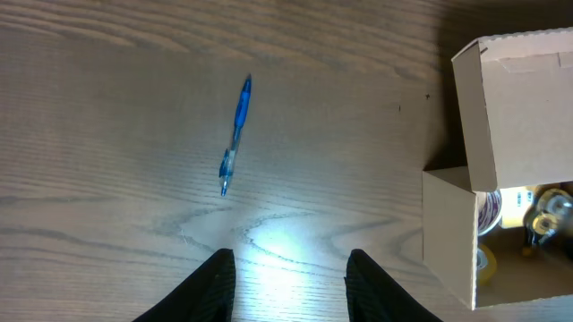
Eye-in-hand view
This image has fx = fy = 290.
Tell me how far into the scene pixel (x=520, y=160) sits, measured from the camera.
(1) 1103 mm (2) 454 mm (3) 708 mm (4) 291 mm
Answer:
4
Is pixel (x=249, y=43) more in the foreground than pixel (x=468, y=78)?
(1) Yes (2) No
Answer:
2
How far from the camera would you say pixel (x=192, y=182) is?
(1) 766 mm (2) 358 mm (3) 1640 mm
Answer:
2
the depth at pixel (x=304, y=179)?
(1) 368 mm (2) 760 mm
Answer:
1
